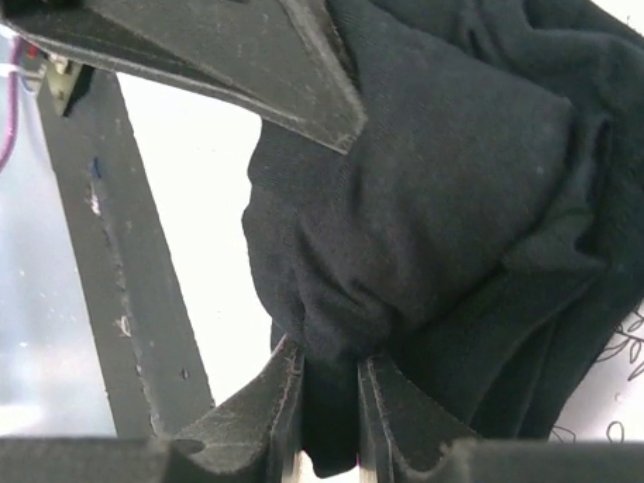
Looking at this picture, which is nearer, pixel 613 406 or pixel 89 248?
pixel 613 406

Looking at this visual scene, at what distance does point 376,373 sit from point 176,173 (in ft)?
0.58

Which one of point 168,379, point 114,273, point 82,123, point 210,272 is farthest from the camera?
point 82,123

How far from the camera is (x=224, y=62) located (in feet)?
0.38

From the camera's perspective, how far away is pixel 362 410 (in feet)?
0.36

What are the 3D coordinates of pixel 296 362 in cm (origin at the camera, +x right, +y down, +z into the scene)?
(-0.5, 2.6, 11.9)

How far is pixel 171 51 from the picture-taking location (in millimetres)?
120

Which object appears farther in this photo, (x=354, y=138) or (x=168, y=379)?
(x=168, y=379)

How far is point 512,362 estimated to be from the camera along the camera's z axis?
11.9 cm

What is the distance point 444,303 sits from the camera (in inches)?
4.61

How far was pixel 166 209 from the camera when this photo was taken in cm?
26.6

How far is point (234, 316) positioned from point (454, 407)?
12.5 cm

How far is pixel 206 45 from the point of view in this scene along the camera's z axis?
4.55 inches

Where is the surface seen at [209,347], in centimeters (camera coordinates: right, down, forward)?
(-4.9, 4.6, 24.2)

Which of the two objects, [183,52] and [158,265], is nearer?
[183,52]

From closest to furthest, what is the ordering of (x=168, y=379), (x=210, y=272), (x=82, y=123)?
(x=210, y=272) < (x=168, y=379) < (x=82, y=123)

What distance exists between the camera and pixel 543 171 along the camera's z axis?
0.335ft

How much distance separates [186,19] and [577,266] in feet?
0.30

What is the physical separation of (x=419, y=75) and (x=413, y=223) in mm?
29

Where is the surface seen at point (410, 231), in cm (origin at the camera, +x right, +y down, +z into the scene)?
(1.8, -0.2, 11.0)

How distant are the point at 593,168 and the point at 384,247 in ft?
0.14

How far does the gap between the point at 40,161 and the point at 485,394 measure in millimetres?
394

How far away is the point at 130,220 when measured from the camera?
299 millimetres
